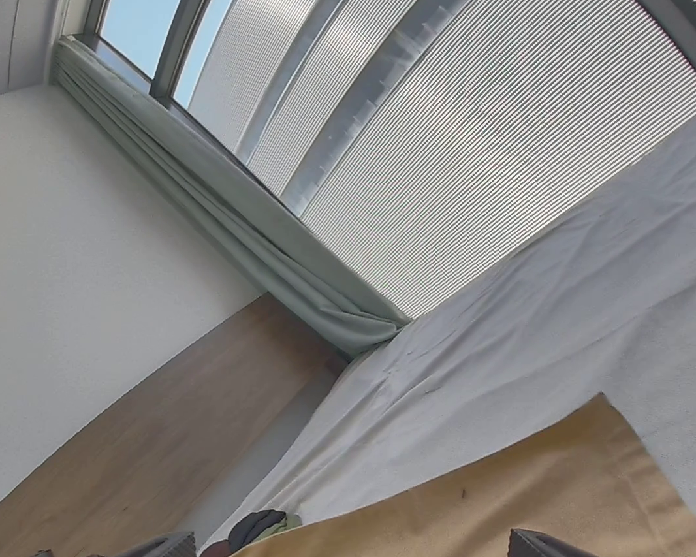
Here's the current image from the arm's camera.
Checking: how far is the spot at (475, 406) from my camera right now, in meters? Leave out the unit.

0.377

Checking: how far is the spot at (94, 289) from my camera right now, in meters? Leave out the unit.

1.060

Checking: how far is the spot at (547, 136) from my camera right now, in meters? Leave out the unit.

0.899

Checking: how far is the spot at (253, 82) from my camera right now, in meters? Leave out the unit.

1.303

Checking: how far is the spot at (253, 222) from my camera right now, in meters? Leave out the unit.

1.303

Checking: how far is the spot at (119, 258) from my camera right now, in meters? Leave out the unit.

1.189

